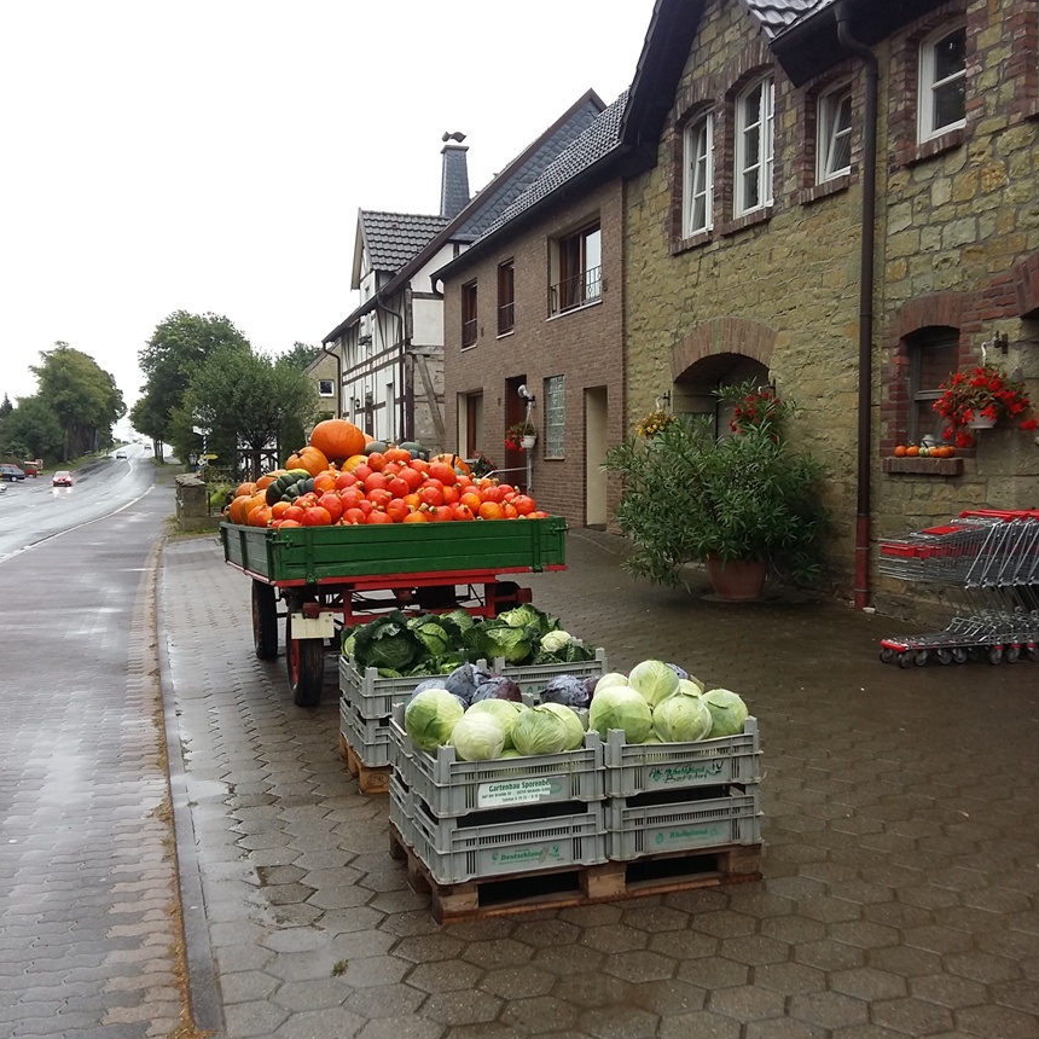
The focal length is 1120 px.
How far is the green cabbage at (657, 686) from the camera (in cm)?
421.1
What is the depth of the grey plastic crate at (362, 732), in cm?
528.5
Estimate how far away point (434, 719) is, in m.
4.055
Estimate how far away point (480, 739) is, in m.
3.787
